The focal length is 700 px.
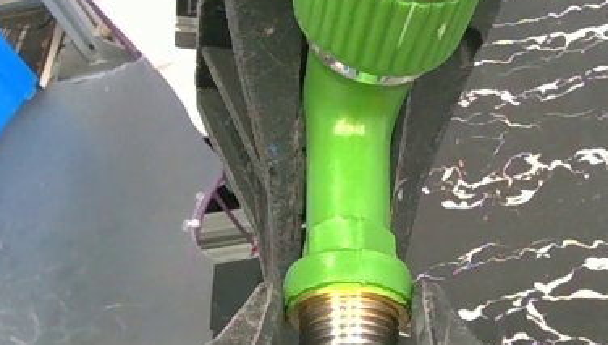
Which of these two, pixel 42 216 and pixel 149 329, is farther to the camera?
pixel 42 216

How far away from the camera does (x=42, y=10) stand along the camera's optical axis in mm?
948

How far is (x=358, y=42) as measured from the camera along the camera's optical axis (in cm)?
13.5

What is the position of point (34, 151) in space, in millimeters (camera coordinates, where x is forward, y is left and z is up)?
(799, 287, 21)

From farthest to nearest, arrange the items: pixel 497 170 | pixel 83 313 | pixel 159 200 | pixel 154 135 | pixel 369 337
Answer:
1. pixel 154 135
2. pixel 159 200
3. pixel 83 313
4. pixel 497 170
5. pixel 369 337

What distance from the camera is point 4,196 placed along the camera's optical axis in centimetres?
76.8

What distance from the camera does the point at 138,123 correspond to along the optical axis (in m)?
0.776

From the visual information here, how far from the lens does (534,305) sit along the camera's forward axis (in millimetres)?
513

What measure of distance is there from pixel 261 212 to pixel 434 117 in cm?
5.3

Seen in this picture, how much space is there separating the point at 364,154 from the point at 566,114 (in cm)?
51.5

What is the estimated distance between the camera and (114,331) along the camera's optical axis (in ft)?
2.038

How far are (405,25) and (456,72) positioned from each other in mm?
52

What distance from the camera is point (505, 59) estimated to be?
67.5cm

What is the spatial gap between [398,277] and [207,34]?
0.085 m

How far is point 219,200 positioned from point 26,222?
20.9cm

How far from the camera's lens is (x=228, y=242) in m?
0.640

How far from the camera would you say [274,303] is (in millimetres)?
127

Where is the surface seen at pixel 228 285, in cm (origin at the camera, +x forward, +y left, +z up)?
(61.1, 6.3, -9.8)

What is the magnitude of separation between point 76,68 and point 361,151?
0.774 metres

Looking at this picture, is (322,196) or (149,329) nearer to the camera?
(322,196)

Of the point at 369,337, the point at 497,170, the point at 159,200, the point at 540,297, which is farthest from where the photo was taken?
the point at 159,200

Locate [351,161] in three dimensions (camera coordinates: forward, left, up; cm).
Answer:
(15.0, -1.1, 0.2)
